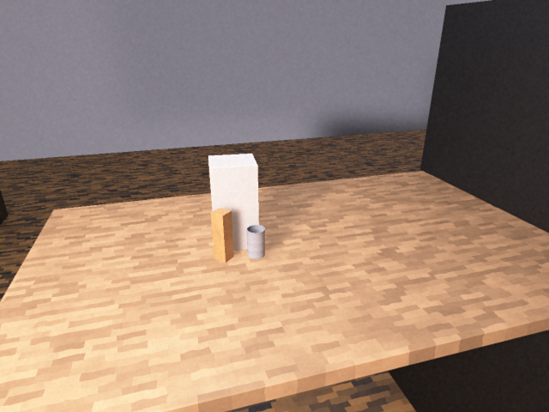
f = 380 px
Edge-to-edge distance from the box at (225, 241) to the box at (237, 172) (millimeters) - 5 millimeters
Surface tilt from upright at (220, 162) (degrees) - 90 deg
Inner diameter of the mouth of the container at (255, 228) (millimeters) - 35 millimeters
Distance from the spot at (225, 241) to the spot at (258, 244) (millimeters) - 68 millimeters
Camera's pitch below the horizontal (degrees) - 24 deg
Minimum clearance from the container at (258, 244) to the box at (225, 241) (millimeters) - 29 millimeters
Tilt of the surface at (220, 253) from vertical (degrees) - 0 deg
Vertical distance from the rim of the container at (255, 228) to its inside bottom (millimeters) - 56 millimeters
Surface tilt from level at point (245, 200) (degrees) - 90 deg
